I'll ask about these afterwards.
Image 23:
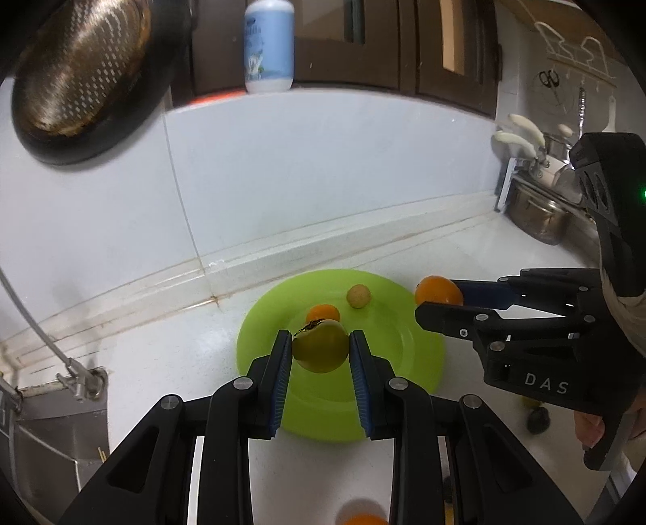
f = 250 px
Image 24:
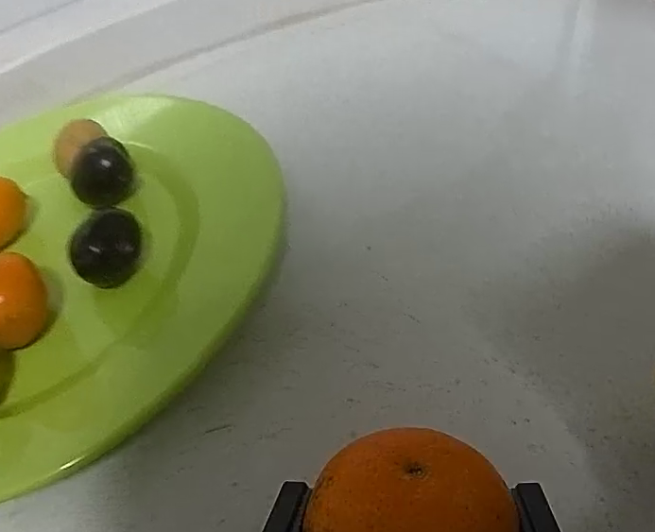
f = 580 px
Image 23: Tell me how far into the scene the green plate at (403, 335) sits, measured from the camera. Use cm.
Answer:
About 26.1 centimeters.
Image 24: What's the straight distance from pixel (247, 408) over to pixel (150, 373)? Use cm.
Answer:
About 3.1 centimeters.
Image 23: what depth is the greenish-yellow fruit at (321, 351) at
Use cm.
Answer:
About 11.0 centimeters.
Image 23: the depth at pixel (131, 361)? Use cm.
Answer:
About 23.3 centimeters.
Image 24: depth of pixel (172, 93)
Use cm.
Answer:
About 32.4 centimeters.
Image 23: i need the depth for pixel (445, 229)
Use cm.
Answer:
About 46.0 centimeters.
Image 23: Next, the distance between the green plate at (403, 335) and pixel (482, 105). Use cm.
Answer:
About 61.9 centimeters.
